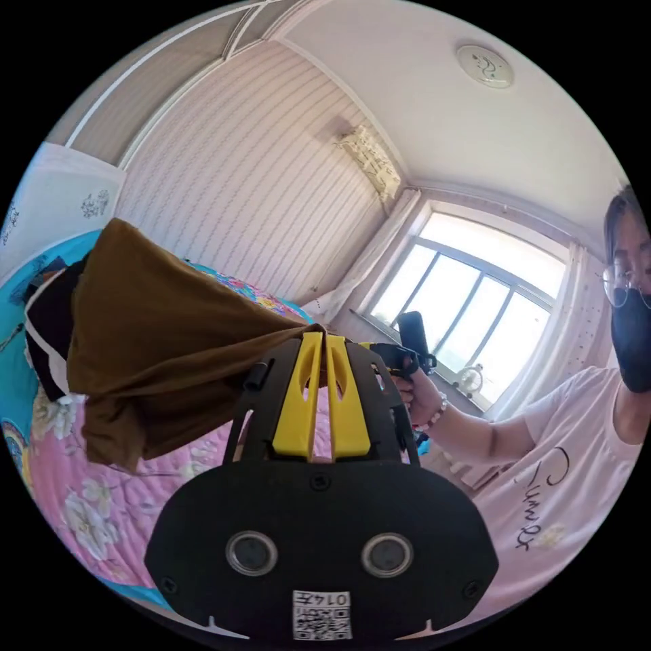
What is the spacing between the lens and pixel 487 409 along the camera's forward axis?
1.250m

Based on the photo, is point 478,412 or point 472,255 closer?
point 478,412

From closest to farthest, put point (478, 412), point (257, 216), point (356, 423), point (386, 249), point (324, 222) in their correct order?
point (356, 423) → point (478, 412) → point (257, 216) → point (324, 222) → point (386, 249)

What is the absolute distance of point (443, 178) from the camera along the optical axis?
6.065 ft

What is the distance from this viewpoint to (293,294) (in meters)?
2.344

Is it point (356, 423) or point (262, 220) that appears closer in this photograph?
point (356, 423)

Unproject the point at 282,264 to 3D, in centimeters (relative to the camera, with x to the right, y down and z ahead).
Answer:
(-52.2, -76.1, 203.0)

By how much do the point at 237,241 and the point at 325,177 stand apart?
1208 millimetres

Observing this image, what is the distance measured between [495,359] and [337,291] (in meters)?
2.000

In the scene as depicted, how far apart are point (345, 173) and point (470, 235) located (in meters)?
1.789

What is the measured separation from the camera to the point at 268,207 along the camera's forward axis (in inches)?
63.27

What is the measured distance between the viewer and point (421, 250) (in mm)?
2352

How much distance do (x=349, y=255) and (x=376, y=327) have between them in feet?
3.473

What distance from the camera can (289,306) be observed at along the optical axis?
208.6 cm

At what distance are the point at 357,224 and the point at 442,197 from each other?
4.356ft

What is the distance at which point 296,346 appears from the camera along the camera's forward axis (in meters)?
0.102

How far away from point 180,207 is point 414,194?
9.534 ft

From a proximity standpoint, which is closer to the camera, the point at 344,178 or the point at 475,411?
the point at 475,411

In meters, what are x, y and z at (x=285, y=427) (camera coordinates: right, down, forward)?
(-0.017, 0.036, 0.066)

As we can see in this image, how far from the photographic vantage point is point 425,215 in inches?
90.23

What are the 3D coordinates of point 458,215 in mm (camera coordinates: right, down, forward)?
(1816, -1636, 2010)

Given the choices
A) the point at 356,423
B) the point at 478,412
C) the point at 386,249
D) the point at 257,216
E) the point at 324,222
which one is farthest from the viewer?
the point at 386,249

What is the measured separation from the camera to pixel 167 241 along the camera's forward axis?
3.971 feet
